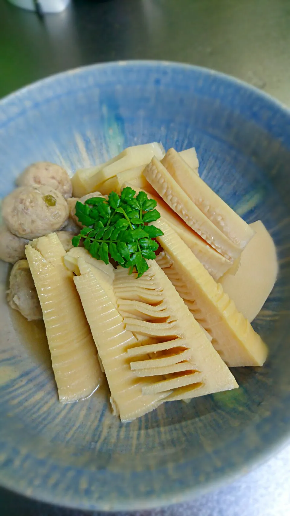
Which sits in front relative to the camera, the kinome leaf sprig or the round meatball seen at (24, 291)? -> the kinome leaf sprig
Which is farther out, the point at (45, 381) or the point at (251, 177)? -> the point at (251, 177)
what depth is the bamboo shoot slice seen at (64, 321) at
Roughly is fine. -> 174 mm
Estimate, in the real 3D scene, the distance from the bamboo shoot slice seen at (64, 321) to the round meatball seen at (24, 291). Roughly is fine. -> 29 mm
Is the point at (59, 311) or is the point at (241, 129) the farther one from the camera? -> the point at (241, 129)
